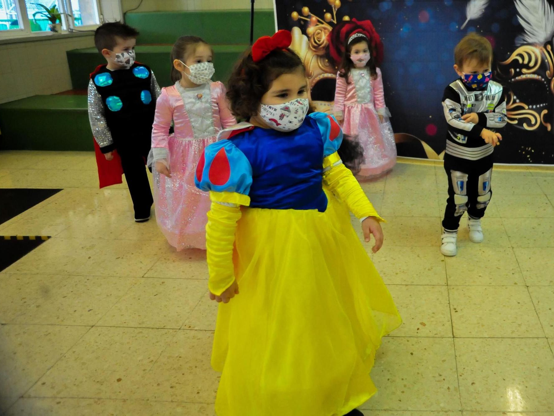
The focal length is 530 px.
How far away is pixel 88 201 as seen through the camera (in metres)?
3.65

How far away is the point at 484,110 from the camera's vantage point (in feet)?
7.82

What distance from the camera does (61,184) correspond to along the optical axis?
4041 mm

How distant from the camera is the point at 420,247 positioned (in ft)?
8.85

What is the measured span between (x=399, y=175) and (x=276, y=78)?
2633mm

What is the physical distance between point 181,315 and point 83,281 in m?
0.64

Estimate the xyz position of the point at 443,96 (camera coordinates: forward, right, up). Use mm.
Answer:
(2400, 756, 504)

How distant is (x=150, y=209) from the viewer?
137 inches

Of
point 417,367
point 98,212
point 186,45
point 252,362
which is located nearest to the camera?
point 252,362

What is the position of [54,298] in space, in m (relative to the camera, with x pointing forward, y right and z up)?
(2.42, -1.00, -0.41)

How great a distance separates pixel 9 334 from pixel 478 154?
84.3 inches

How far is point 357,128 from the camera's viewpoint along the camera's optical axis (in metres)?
3.78

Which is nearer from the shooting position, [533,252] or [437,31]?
[533,252]

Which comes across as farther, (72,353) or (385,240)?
(385,240)

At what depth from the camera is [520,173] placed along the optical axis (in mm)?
3712

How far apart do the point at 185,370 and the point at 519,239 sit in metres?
1.83

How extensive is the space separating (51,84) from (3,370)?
4812 millimetres

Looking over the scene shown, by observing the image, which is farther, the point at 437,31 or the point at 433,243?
the point at 437,31

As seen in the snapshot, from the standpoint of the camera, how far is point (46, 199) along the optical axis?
12.2 ft

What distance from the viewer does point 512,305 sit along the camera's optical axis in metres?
2.11

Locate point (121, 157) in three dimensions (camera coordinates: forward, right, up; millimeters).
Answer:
(3196, -925, 297)

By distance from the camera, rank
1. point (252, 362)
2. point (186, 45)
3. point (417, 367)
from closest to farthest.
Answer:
point (252, 362)
point (417, 367)
point (186, 45)

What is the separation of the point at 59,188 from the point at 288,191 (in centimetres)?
299
